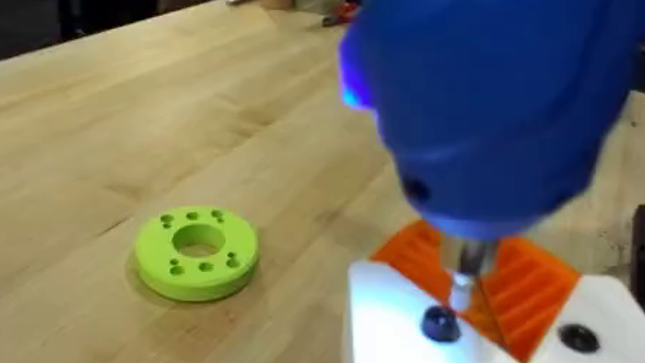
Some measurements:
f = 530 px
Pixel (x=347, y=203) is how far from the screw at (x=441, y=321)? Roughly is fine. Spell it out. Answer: Thirty-eight centimetres.
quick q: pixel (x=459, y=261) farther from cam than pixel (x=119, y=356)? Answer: Nope.
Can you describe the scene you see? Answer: A light wooden work surface fills most of the view, with a round green part resting on it at the left. On the right, a blurry blue tool with a metal tip points down at a dark screw in a white and orange piece. A few indistinct items sit along the far edge.
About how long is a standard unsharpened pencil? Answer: About 19 centimetres
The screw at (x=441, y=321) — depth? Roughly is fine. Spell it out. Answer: Nine centimetres.
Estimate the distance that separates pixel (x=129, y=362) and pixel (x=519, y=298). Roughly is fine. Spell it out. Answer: Twenty-seven centimetres.
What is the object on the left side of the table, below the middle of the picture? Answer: A lime green ring-shaped disc with holes
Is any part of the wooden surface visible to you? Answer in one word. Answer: Yes
